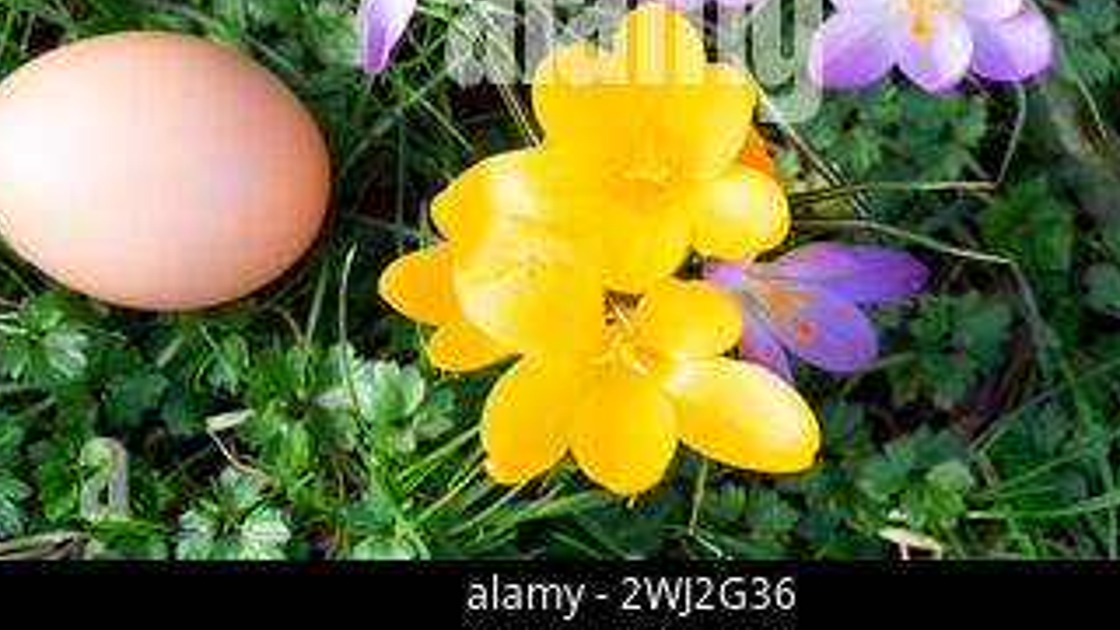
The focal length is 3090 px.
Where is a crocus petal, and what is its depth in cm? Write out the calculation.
Position in the image: (743, 414)
Opposite edges: (663, 376), (817, 449)
Span in the image = sqrt((817 - 663)**2 + (449 - 376)**2) = 170 px
Actual span ~ 2.6 cm
Depth = focal length * actual span / span in the image = 3090 * 2.6 / 170 = 47.3 cm
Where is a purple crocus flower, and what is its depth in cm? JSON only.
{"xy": [925, 1], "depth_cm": 48.6}
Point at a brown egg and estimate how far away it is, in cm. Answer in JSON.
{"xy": [148, 169], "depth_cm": 48.0}
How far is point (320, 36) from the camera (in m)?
0.531
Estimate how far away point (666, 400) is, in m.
0.470
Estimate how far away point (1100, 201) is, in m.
0.540
